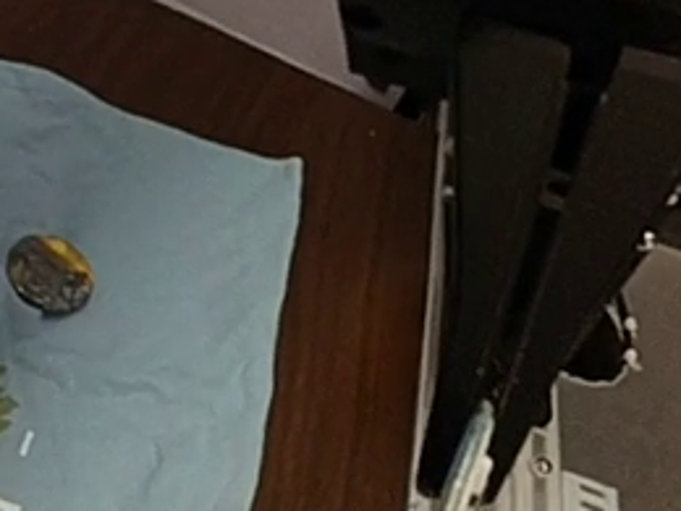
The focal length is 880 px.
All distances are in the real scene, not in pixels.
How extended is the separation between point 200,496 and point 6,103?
24.7 cm

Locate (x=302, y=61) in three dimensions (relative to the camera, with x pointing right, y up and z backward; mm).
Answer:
(-30, 152, -681)

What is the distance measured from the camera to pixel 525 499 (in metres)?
0.44

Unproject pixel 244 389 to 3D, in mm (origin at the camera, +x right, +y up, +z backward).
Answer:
(-44, -63, -409)

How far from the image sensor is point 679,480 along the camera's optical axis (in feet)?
1.65

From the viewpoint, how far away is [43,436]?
347 millimetres

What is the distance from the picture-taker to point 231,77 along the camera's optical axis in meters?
0.58

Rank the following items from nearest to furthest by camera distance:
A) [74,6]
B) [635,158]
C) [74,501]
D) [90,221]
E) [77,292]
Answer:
[635,158] → [74,501] → [77,292] → [90,221] → [74,6]

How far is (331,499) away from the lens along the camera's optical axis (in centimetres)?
39.4

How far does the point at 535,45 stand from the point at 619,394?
43.3cm

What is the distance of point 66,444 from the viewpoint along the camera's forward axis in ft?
1.15

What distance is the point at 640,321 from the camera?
1.962ft

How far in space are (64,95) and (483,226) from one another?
402 mm

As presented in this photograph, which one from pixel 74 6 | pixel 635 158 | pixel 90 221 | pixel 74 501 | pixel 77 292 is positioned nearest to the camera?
pixel 635 158

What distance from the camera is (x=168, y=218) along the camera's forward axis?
462mm

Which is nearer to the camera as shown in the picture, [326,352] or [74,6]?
[326,352]

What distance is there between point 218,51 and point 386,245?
0.19 metres

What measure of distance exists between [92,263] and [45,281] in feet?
0.10

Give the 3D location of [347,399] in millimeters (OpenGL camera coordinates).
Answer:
(4, -72, -438)

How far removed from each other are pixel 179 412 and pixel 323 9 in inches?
14.75

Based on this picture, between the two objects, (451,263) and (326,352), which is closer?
(451,263)

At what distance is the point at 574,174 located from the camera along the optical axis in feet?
0.46
